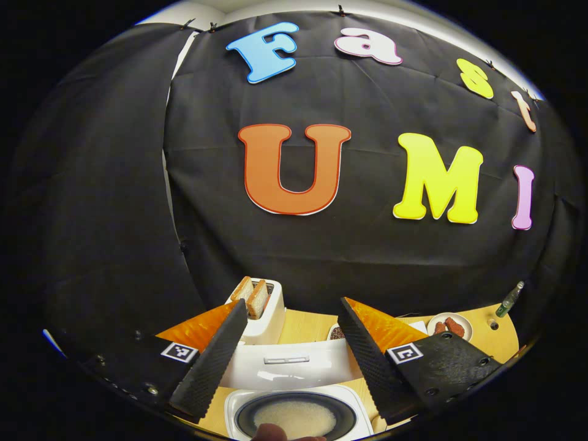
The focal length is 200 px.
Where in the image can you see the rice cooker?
[297, 395]

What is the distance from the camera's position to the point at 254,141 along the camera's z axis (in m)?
0.508

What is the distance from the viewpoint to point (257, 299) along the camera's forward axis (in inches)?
14.60

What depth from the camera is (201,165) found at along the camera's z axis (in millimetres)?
521

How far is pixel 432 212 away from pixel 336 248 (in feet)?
1.049

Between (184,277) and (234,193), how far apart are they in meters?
0.385

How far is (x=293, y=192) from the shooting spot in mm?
536

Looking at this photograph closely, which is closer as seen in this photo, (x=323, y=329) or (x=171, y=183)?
(x=323, y=329)

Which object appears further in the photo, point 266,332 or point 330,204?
point 330,204

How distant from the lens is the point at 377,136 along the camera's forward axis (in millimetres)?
454

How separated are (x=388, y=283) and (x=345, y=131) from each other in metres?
0.542

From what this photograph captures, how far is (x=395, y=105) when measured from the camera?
16.03 inches

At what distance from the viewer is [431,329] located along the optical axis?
15.41 inches

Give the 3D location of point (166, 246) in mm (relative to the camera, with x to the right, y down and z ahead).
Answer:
(-411, 93, 529)

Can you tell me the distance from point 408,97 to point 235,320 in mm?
671

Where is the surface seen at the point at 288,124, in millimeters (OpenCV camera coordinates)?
(-19, -304, 486)

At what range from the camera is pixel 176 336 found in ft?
0.256

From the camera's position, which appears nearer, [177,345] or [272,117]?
[177,345]

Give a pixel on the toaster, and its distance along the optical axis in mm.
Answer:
(262, 309), 374 mm
